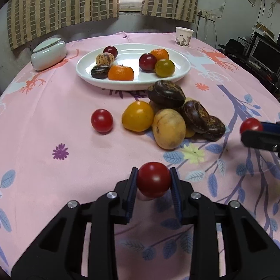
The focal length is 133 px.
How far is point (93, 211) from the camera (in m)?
0.061
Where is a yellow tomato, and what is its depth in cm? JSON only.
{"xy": [137, 116], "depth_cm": 15.2}
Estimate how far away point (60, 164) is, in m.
0.132
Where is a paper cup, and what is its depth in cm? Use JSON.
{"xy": [184, 36], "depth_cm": 38.7}
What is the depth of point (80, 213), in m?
0.060
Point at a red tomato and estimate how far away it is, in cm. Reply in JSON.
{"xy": [154, 180], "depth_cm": 9.8}
